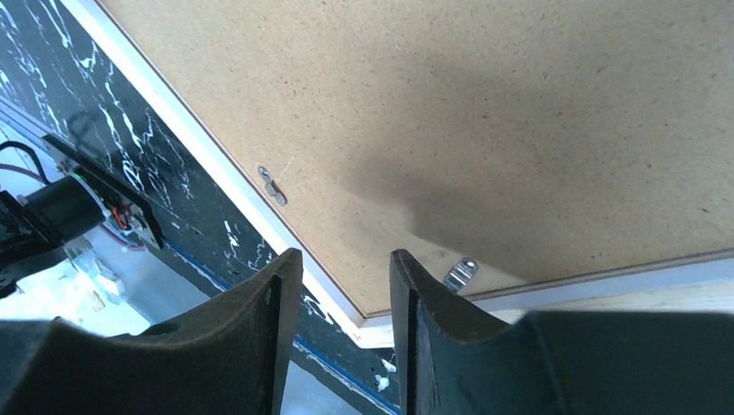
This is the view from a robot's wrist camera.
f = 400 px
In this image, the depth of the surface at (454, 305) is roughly 0.09 metres.
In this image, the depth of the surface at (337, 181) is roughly 0.17 metres.
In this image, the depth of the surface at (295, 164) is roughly 0.18 metres.
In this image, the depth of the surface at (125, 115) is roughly 0.29 metres.
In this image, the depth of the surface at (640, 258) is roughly 0.12 metres.
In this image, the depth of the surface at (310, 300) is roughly 0.28 metres.
